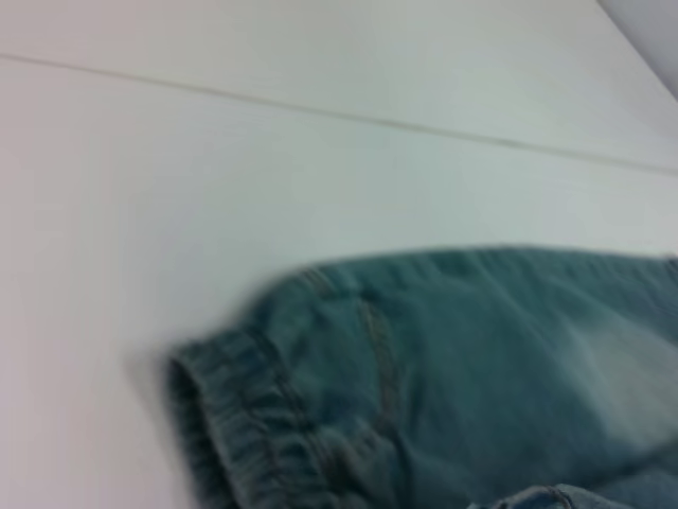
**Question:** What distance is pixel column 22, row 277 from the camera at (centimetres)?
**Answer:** 26.2 cm.

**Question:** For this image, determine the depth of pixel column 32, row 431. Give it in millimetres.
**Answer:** 231 mm.

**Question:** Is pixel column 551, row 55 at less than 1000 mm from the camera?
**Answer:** Yes.

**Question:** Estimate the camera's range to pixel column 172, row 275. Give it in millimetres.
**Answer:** 298 mm.

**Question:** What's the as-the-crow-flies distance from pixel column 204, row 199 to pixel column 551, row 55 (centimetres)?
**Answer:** 56.1 cm.

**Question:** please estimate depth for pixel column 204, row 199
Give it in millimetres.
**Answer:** 337 mm.

